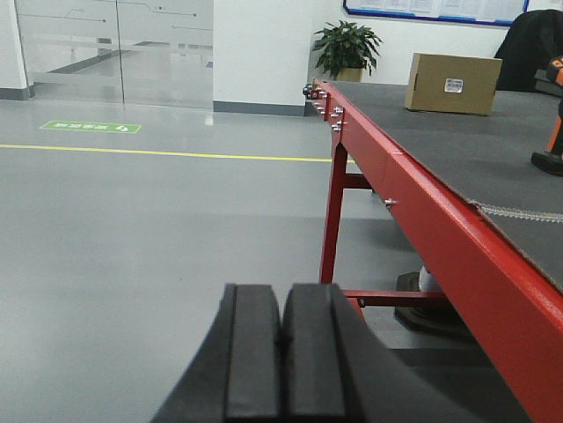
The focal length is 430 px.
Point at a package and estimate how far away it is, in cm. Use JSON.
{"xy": [456, 84], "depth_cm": 117.8}
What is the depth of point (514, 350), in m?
0.401
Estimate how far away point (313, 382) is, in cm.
8.7
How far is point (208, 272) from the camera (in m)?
1.716
